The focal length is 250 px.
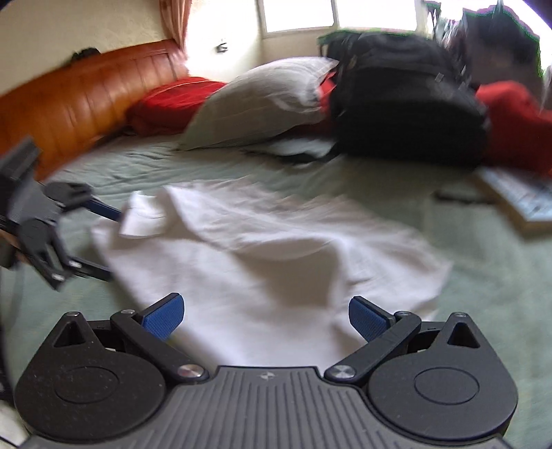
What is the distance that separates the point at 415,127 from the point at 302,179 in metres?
0.233

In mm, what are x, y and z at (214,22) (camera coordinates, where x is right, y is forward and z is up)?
(-466, 1657, 1875)

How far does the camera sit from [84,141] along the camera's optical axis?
1.053m

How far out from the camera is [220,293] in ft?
0.781

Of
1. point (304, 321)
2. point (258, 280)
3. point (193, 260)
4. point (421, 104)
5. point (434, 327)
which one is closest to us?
point (434, 327)

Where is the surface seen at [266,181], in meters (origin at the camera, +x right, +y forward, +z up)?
(-0.002, 0.445, 0.094)

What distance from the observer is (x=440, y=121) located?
0.340m

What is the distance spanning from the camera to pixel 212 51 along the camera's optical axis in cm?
177.7

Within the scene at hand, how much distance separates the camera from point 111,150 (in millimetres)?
950

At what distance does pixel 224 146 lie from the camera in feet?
2.188

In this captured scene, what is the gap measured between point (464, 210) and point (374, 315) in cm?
33.6

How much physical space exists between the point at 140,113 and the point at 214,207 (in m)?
0.963

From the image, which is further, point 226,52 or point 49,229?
point 226,52

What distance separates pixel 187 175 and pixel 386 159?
1.389ft

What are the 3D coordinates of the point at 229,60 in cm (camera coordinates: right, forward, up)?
(-35.8, 198.7, 162.6)

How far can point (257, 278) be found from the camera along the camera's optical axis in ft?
0.792

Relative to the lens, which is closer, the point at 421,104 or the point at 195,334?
the point at 195,334

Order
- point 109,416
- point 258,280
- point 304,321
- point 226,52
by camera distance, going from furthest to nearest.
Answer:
point 226,52 → point 258,280 → point 304,321 → point 109,416

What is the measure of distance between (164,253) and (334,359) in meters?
0.231

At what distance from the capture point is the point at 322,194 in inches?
15.02

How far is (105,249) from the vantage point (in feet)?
1.063

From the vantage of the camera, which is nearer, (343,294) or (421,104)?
(343,294)

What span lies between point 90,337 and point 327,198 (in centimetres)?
33.3
